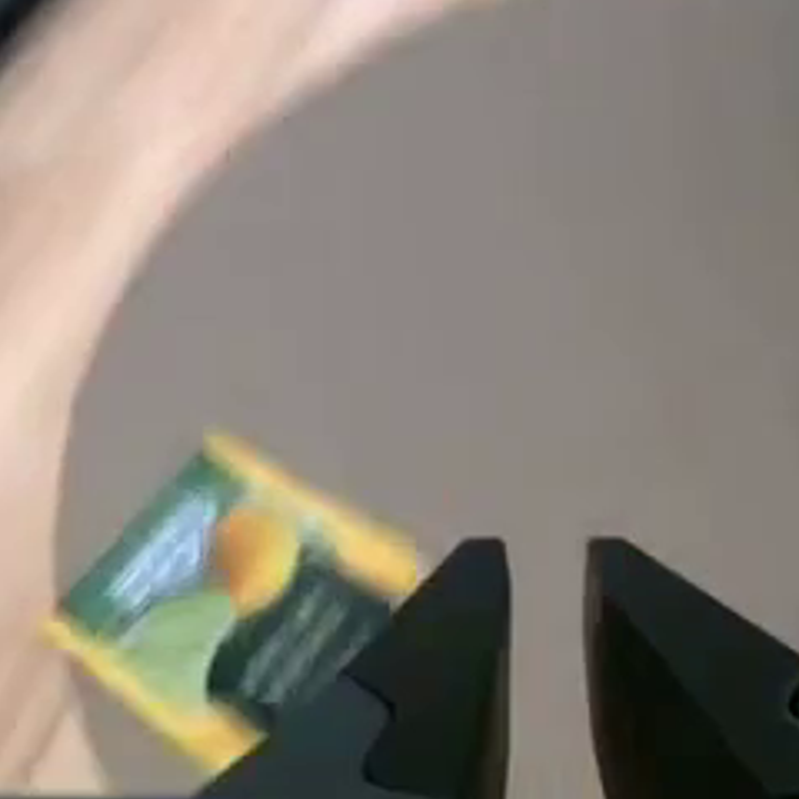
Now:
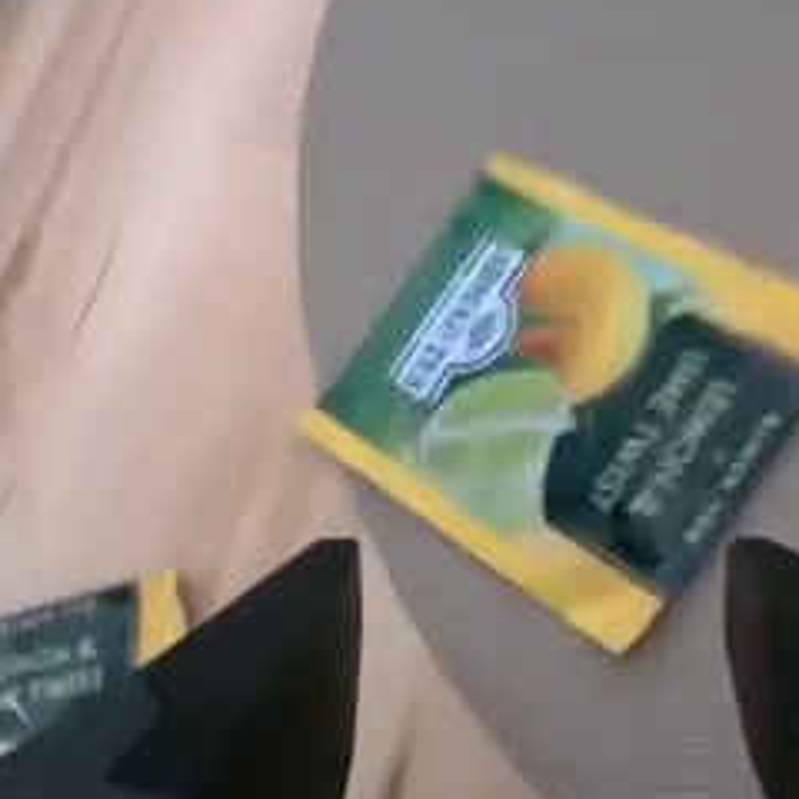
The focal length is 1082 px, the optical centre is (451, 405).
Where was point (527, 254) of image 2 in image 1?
[220, 510]
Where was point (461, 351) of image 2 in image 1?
[163, 577]
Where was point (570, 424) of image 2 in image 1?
[232, 632]
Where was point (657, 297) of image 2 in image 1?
[303, 548]
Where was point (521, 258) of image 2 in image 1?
[216, 512]
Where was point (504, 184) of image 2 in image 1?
[212, 459]
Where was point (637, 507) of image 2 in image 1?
[270, 692]
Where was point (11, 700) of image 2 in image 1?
out of view
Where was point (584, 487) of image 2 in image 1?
[236, 677]
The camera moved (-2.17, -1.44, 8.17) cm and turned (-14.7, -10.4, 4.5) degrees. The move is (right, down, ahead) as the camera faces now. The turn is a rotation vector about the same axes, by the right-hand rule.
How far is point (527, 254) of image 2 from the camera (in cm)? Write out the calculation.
Match in image 1: (220, 510)
Lens distortion: small
Without the rotation = (220, 510) rotated by (14.7, 10.4, -4.5) degrees = (418, 241)
Shift in x = 418 − 527 = -109 px
Pixels from centre = 418 − 451 = -33 px
Depth = (focal length × move right − pixels from centre × move ahead) / shift = (1082 × (-2.17) − (-33) × 8.17) / (-109) = (-2347.94 − (-269.61)) / (-109) = -2078.33 / (-109) = 19.1 cm
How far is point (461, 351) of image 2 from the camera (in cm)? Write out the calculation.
Match in image 1: (163, 577)
Lens distortion: small
Without the rotation = (163, 577) rotated by (14.7, 10.4, -4.5) degrees = (371, 310)
Shift in x = 371 − 461 = -90 px
Pixels from centre = 371 − 451 = -80 px
Depth = (focal length × move right − pixels from centre × move ahead) / shift = (1082 × (-2.17) − (-80) × 8.17) / (-90) = (-2347.94 − (-653.6)) / (-90) = -1694.34 / (-90) = 18.8 cm
